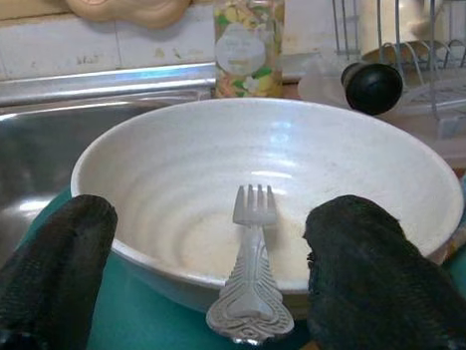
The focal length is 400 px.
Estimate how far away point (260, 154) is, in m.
0.249
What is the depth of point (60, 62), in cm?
60.3
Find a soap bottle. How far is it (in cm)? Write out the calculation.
Position in the image: (249, 20)
Edges: (214, 16), (283, 16)
Apparent size = 283 - 214 = 69 px
True size ~ 7.6 cm
Distance = focal length * true size / apparent size = 400 * 7.6 / 69 = 44.1 cm
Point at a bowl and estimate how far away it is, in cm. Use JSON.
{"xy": [171, 168], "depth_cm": 24.2}
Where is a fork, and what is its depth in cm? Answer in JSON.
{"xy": [249, 314], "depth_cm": 11.6}
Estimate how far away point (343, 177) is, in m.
0.221
